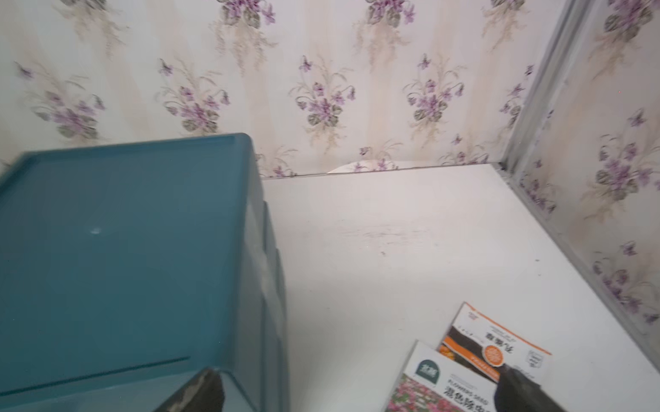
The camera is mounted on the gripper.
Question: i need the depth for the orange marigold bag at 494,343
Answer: 34.4 centimeters

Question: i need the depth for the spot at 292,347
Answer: 35.6 centimeters

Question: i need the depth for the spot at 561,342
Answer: 34.1 centimeters

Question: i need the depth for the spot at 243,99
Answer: 57.3 centimeters

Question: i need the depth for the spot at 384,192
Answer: 57.9 centimeters

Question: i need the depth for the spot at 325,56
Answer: 53.5 centimeters

